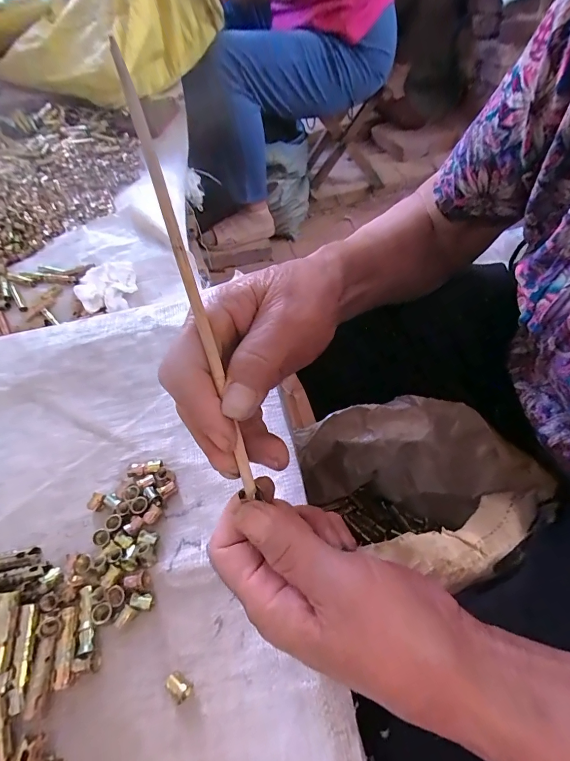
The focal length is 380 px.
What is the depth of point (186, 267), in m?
0.17
